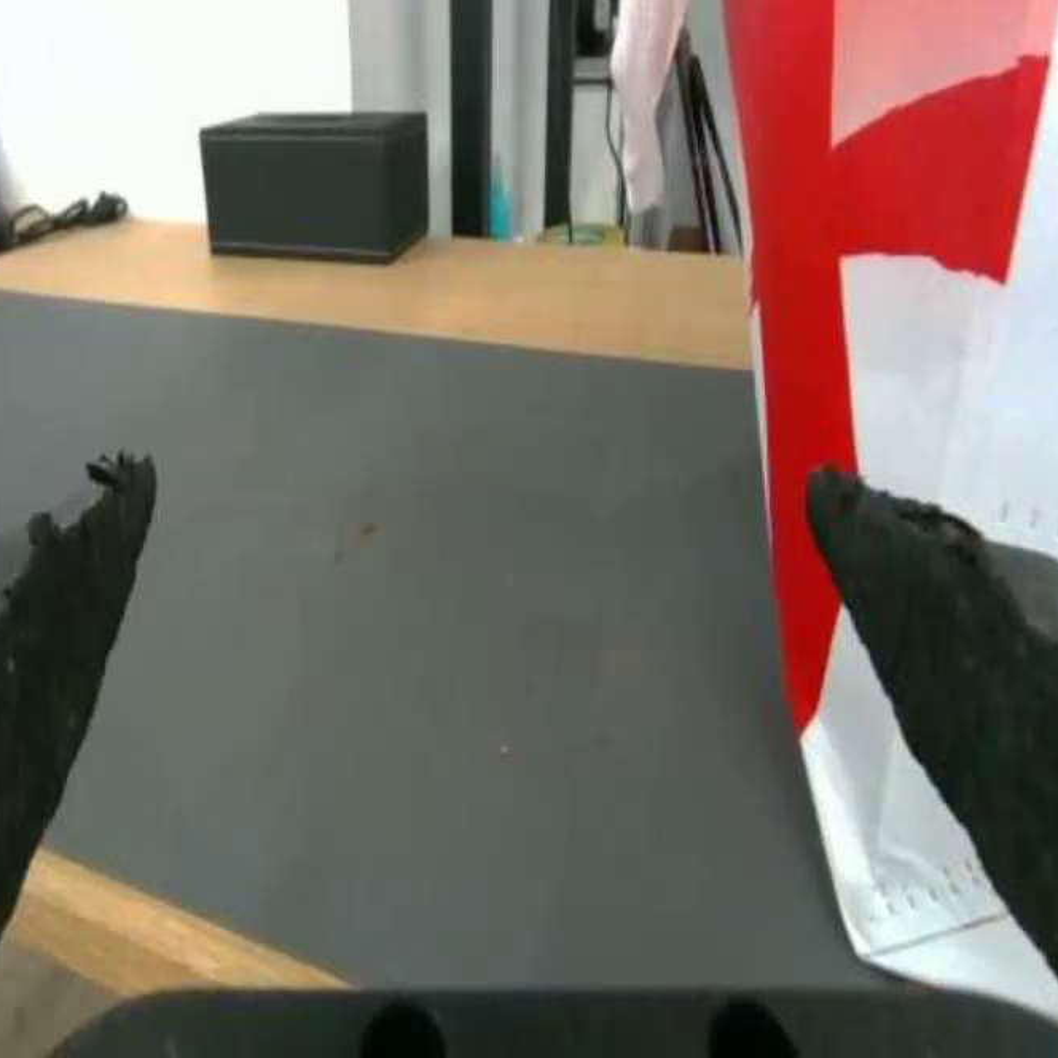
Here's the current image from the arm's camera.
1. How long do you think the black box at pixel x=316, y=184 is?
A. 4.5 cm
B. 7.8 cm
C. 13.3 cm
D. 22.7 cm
D
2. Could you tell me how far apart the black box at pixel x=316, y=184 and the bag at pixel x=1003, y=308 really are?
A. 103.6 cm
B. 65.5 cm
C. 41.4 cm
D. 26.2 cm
B
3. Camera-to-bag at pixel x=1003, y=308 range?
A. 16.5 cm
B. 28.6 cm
A
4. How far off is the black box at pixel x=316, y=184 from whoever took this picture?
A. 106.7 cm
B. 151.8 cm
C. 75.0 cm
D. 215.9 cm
C
